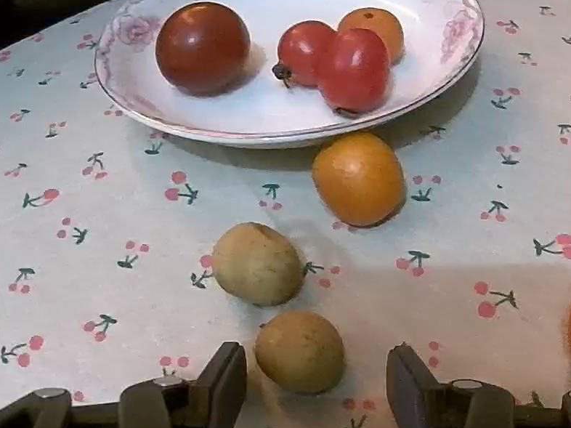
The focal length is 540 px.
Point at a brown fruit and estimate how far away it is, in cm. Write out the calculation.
Pixel: (300, 350)
Edges: (253, 352), (345, 352)
Apparent span = 345 - 253 = 92 px
Physical span ≈ 2.7 cm
Depth = focal length × physical span / apparent span = 540 × 2.7 / 92 = 15.8 cm
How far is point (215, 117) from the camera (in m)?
0.236
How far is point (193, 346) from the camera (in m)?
0.178
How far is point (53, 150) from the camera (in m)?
0.242
